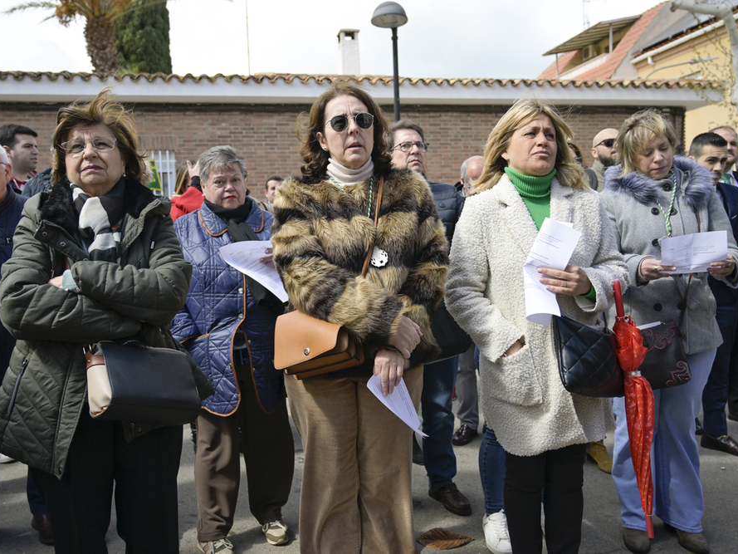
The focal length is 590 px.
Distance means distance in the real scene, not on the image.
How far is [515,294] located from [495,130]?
81cm

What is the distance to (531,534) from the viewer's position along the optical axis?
262 cm

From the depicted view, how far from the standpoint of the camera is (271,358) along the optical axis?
127 inches

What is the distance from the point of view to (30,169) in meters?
5.15

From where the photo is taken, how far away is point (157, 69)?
59.5 ft

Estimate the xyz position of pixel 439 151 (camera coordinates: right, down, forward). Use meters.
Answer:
(1.60, -2.86, 13.60)

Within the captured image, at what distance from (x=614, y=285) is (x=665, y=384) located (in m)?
0.64

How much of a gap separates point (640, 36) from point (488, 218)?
28499 millimetres

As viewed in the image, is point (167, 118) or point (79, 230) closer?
point (79, 230)

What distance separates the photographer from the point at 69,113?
2.34 metres

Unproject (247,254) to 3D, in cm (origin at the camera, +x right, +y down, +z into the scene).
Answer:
(-61, -11, 296)

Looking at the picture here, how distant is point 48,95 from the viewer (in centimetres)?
1123

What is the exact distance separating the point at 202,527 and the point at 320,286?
1.70m

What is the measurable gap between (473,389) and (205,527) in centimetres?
241

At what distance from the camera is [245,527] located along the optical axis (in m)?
3.47

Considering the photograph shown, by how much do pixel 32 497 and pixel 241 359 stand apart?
4.83 feet

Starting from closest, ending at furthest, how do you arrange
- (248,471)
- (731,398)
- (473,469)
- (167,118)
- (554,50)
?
(248,471), (473,469), (731,398), (167,118), (554,50)

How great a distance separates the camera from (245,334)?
318cm

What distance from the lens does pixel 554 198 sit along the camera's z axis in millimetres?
2742

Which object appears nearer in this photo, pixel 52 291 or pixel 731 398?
pixel 52 291

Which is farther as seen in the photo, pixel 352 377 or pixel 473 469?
pixel 473 469

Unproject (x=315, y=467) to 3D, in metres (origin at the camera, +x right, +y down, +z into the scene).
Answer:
(-0.23, 0.81, 2.54)

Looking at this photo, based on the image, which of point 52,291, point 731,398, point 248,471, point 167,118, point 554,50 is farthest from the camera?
point 554,50
